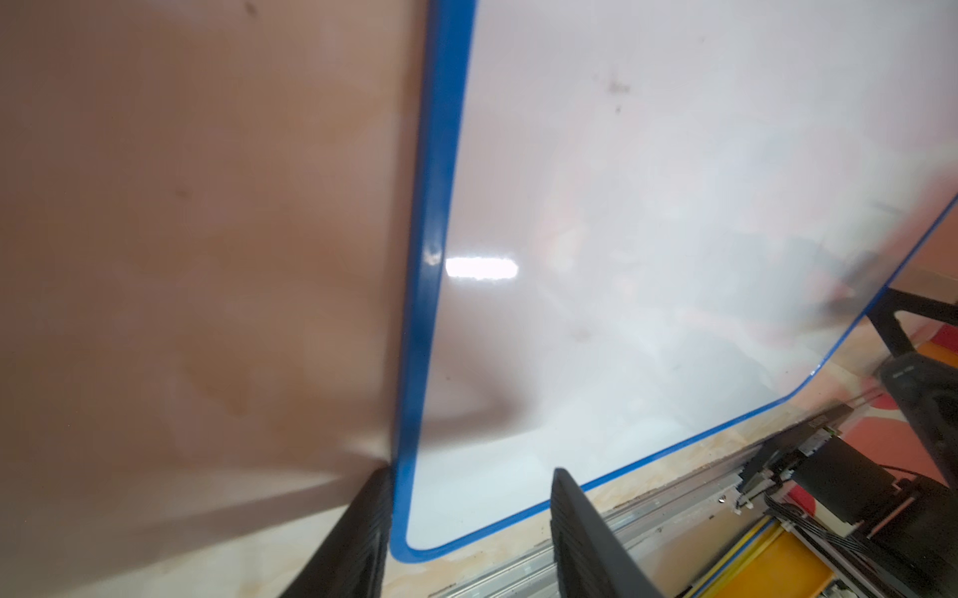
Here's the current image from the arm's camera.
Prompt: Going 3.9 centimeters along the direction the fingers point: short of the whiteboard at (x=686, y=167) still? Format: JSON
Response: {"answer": false}

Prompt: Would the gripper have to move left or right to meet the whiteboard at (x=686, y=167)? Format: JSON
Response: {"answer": "right"}

